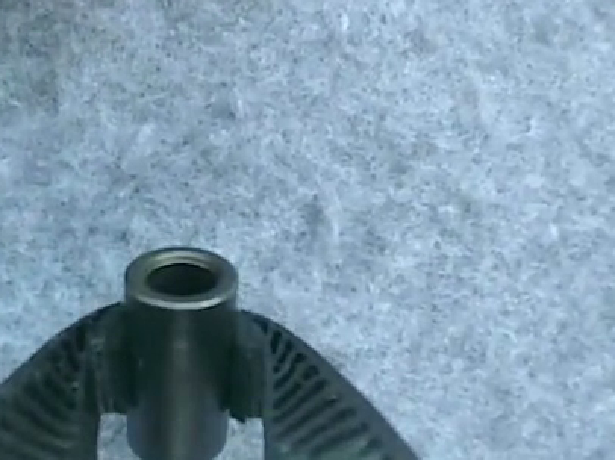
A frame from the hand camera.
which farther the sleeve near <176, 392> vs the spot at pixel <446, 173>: The spot at pixel <446, 173>.
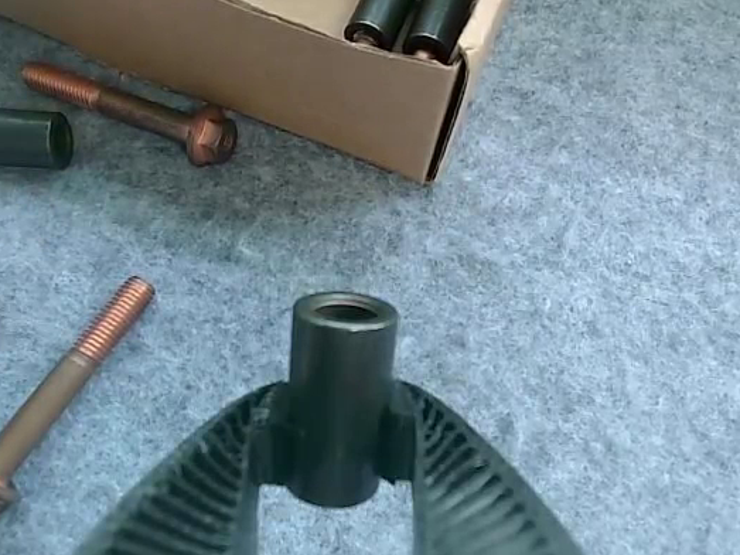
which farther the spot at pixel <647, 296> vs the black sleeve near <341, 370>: The spot at pixel <647, 296>.
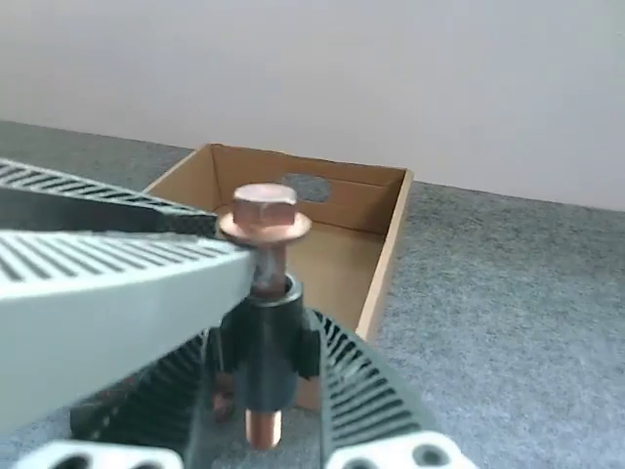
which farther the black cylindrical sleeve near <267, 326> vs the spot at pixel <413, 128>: The spot at pixel <413, 128>.
